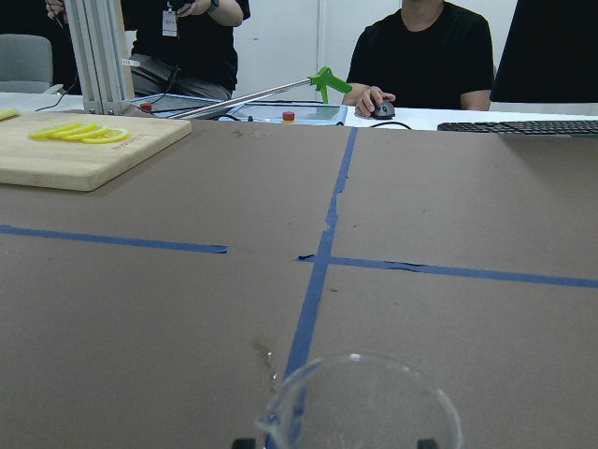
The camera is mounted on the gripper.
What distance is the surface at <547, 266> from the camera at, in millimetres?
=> 311
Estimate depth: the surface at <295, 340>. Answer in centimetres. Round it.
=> 24
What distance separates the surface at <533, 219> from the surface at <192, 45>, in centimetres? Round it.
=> 154
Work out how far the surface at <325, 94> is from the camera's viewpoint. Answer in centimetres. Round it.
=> 127
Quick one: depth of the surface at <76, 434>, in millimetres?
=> 184
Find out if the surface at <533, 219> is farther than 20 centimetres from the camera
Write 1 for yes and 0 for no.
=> 1
